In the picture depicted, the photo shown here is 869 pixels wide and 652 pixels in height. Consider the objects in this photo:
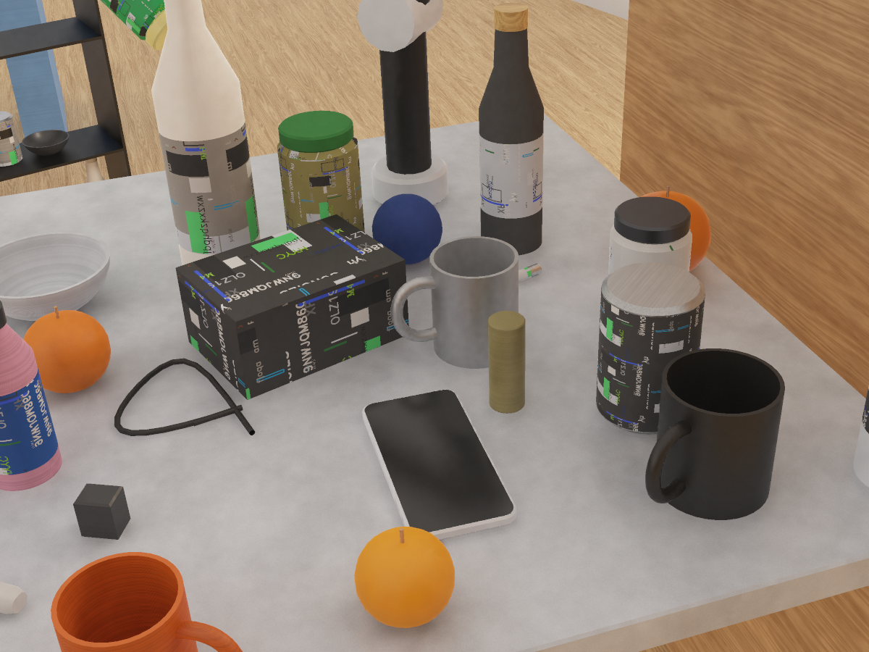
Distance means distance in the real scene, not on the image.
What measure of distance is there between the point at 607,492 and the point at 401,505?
0.145 m

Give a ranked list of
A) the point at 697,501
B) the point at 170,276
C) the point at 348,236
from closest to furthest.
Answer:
the point at 697,501 → the point at 348,236 → the point at 170,276

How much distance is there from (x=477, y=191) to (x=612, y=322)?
1.437ft

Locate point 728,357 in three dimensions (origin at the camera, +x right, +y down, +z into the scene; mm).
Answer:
(204, 22, 785)

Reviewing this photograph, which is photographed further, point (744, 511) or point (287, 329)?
point (287, 329)

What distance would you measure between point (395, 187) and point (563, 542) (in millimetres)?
522

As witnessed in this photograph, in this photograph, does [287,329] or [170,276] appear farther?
[170,276]

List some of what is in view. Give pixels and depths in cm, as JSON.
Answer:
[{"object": "box", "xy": [291, 303], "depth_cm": 89.0}, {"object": "cylinder", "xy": [506, 361], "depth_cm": 85.1}]

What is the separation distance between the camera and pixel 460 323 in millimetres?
910

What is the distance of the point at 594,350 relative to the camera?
0.948m

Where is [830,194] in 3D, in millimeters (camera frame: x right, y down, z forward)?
(372, -124, 1068)

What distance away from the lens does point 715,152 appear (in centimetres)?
125.7

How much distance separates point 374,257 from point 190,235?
7.58 inches

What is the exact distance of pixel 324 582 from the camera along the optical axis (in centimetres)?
72.9

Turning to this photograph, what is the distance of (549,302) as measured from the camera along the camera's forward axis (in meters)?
1.016

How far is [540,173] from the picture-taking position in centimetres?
106.5

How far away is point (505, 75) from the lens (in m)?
1.013

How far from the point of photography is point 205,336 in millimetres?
939
